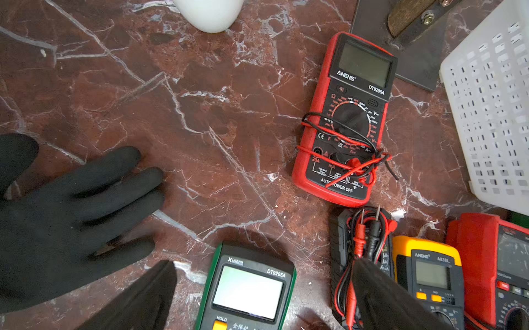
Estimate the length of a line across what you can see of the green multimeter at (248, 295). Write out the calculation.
True span ≈ 8.4 cm
Edges: (205, 284), (288, 305)
Span in the image = sqrt((288 - 205)^2 + (305 - 284)^2) = 86 px
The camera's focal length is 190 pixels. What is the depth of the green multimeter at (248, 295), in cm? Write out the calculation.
Depth = focal length * true span / span in the image = 190 * 8.4 / 86 = 18.6 cm
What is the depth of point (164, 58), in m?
0.218
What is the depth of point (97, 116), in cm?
20.2
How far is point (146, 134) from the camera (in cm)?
20.7
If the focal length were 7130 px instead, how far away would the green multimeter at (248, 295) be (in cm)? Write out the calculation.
Depth = focal length * true span / span in the image = 7130 * 8.4 / 86 = 696.4 cm
